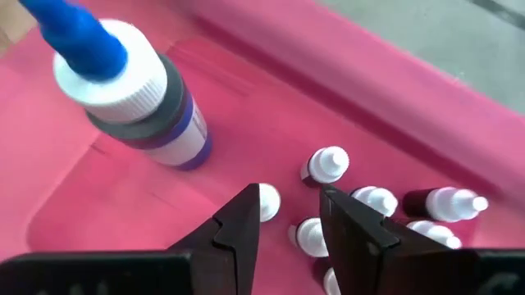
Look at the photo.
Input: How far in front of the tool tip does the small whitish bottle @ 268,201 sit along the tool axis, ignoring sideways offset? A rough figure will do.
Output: Estimated 9 mm.
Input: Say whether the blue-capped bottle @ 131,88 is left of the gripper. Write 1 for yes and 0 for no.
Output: 1
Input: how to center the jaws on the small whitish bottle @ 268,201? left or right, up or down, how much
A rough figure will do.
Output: Move the gripper 10 mm to the left and 10 mm down.
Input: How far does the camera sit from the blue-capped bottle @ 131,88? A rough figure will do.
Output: 72 mm from the camera.
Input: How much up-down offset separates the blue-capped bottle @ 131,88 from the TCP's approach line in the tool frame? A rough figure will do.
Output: You need 46 mm up.
